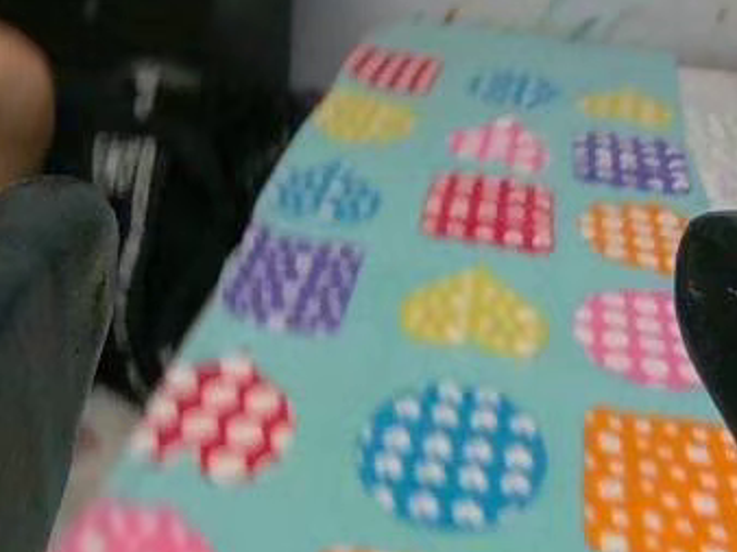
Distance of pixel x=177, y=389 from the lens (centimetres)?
65.1 centimetres.

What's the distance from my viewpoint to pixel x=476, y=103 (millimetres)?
1106 millimetres or so.

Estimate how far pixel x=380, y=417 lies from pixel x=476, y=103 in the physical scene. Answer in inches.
About 22.6 inches.

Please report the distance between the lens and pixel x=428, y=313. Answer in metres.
Looks like 0.752 metres.

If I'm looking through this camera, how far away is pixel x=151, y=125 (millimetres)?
It's roughly 1123 millimetres from the lens.

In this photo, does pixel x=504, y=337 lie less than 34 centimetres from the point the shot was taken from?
no

